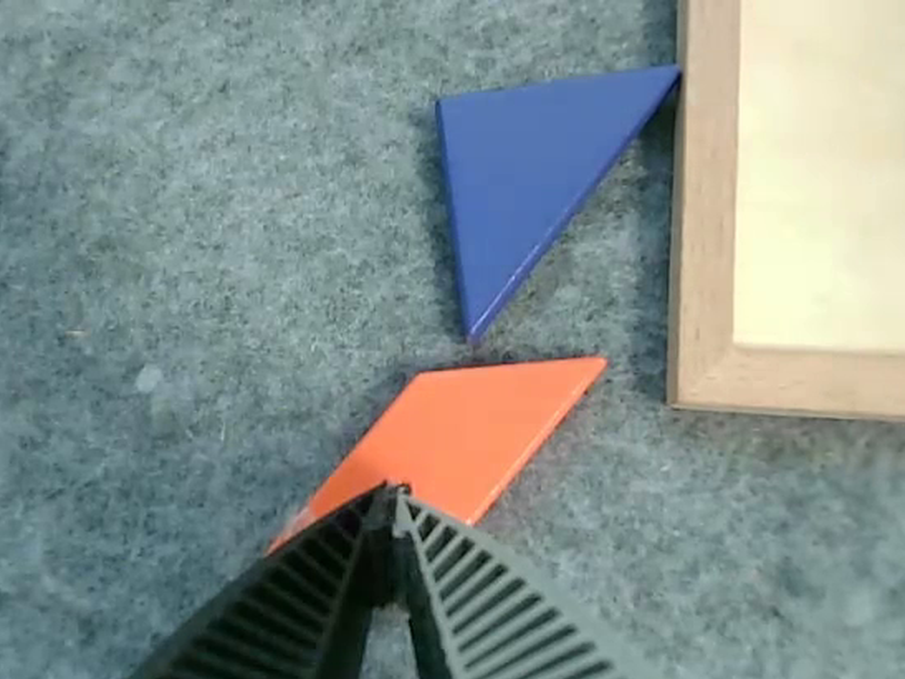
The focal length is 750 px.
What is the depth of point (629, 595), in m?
0.133
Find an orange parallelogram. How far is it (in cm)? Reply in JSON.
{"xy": [475, 433], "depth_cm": 13.1}
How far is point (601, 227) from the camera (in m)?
0.144
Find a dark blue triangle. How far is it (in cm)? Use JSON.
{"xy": [533, 166], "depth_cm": 13.9}
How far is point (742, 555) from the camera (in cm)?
13.2
